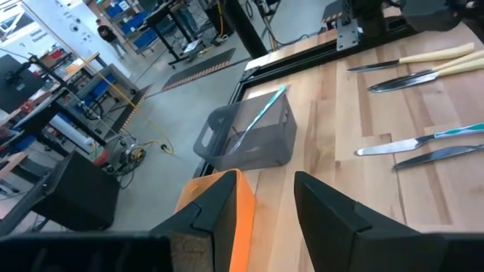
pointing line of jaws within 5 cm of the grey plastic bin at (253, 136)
no

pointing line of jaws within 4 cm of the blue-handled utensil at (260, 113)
no

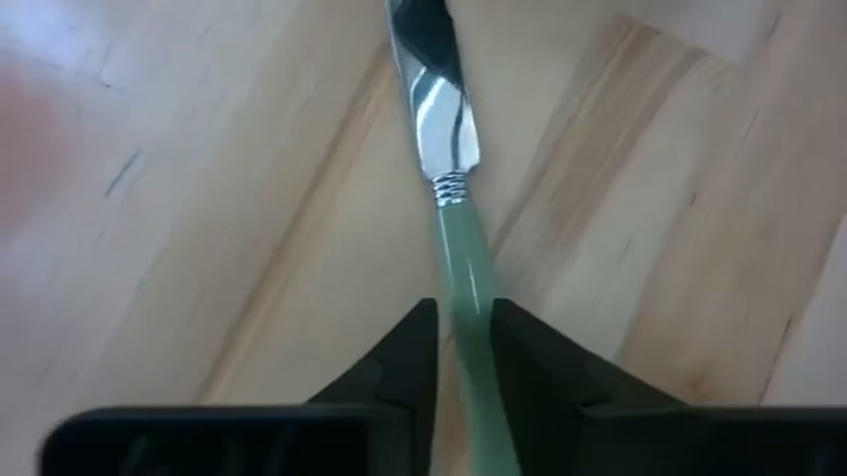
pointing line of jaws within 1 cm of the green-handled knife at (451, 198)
no

